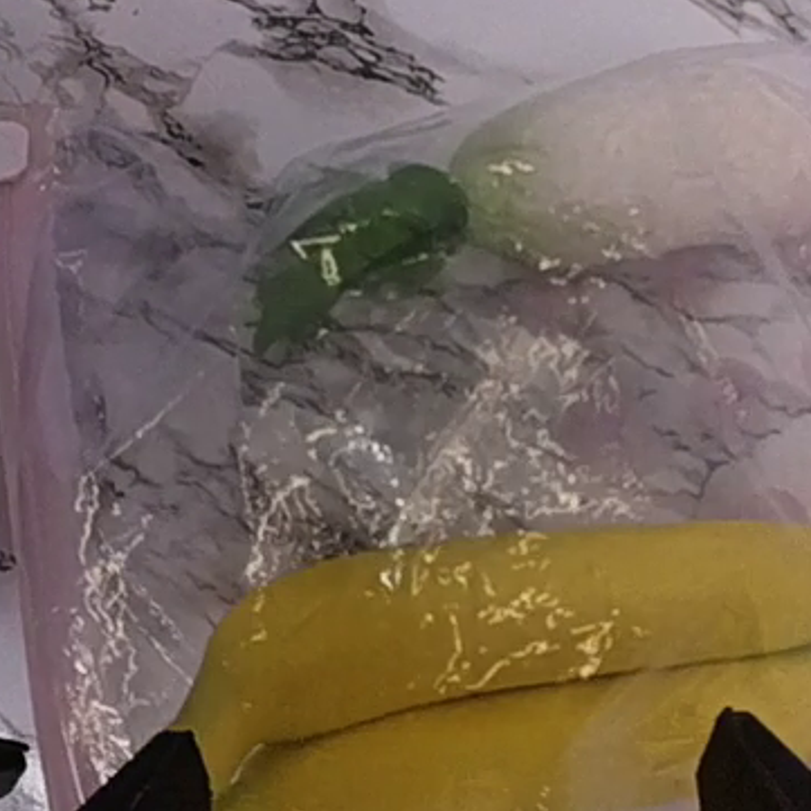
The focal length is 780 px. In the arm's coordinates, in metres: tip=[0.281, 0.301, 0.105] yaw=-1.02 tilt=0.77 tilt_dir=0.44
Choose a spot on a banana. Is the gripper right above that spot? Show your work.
Banana: pixel (463, 771)
Spot straight below the gripper: (422, 715)
Error right in the picture ≈ 0.008 m
Error up in the picture ≈ -0.011 m
Picture right, in the arm's axes = (cos(yaw), sin(yaw)) = (cos(-1.02), sin(-1.02)) = (0.523, -0.852)
Picture up, in the arm's axes = (-sin(yaw), cos(yaw)) = (0.852, 0.523)
Move = error right × picture right + error up × picture up = 0.008 × (0.523, -0.852) + (-0.011) × (0.852, 0.523) = (-0.005, -0.013) m
Target = tip + move = (0.281, 0.301) + (-0.005, -0.013) = (0.276, 0.288) m
Distance to move = √((-0.005)² + (-0.013)²) = 0.014 m
Lined up (within 0.02 m)? 0.014 < 0.02, so yes
